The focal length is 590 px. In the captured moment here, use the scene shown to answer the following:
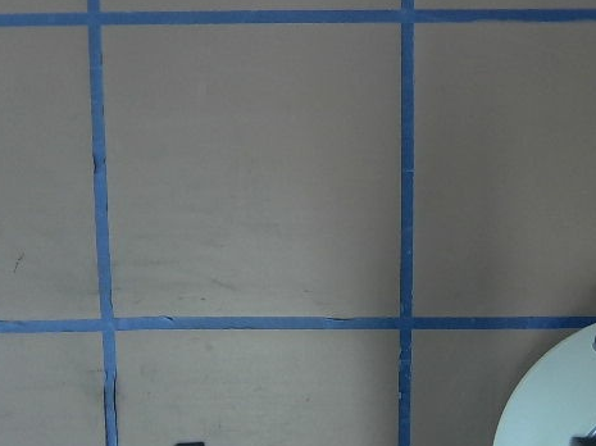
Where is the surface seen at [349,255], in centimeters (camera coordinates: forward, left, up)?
(46.7, -4.1, -2.6)

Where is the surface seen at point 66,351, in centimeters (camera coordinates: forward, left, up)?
(49.1, 18.7, -10.4)

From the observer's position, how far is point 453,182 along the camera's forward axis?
1.498 feet

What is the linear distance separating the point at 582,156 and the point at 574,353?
153mm

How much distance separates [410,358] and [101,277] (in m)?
0.26

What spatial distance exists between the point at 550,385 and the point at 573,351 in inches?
1.21

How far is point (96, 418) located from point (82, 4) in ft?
1.07

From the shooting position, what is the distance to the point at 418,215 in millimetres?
461

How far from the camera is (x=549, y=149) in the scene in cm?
44.9

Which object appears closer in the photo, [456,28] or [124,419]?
[456,28]

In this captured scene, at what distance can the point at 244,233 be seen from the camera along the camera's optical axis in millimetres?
472

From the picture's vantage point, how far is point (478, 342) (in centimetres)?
46.4

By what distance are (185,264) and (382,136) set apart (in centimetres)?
18.6

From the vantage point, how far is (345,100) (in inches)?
18.05

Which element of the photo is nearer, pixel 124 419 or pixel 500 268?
pixel 500 268

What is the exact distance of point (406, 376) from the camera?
0.47 metres

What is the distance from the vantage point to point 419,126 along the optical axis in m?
0.46

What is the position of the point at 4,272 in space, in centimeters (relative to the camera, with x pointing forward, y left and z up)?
(49.0, 23.4, -4.0)

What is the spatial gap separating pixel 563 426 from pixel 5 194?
17.35 inches

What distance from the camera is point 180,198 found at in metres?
0.47
